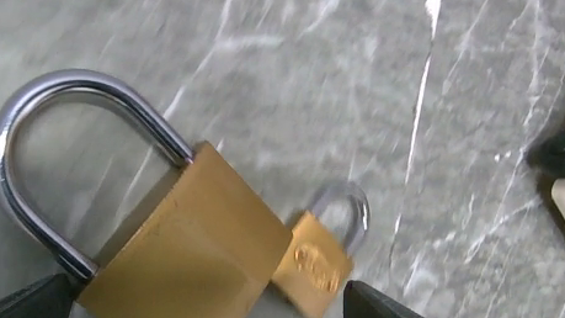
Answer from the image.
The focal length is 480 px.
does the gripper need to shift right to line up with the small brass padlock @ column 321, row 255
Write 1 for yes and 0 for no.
1
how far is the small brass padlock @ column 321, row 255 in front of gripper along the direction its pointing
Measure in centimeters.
3.5 centimeters
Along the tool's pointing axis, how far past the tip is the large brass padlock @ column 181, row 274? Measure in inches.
0.2 inches
